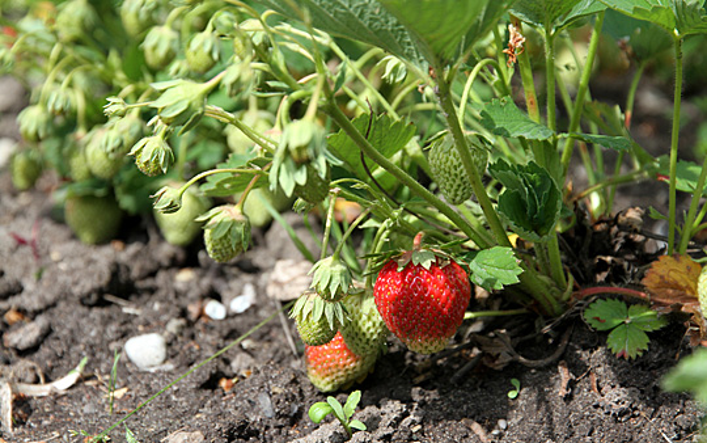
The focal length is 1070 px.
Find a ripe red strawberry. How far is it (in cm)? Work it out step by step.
Position in the image: (422, 299)
Edge pixels: (415, 239), (432, 353)
Span in the image = √((432 − 415)² + (353 − 239)²) = 115 px
Real span ≈ 4.1 cm
Distance = focal length × real span / span in the image = 1070 × 4.1 / 115 = 38.1 cm
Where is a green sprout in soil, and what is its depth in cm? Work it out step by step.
Position in the image: (623, 325)
Edge pixels: (584, 311), (647, 334)
Span in the image = √((647 − 584)² + (334 − 311)²) = 67 px
Real span ≈ 2.5 cm
Distance = focal length × real span / span in the image = 1070 × 2.5 / 67 = 39.9 cm
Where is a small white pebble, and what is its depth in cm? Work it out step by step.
Position in the image: (147, 350)
Edge pixels: (126, 351), (165, 349)
Span in the image = √((165 − 126)² + (351 − 349)²) = 39 px
Real span ≈ 1.7 cm
Distance = focal length × real span / span in the image = 1070 × 1.7 / 39 = 46.6 cm
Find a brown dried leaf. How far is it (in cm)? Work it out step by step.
Position in the image: (673, 279)
Edge pixels: (643, 283), (698, 275)
Span in the image = √((698 − 643)² + (283 − 275)²) = 56 px
Real span ≈ 2.0 cm
Distance = focal length × real span / span in the image = 1070 × 2.0 / 56 = 38.2 cm
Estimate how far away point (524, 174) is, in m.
0.384
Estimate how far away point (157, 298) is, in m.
0.523
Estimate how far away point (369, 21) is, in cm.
32.4
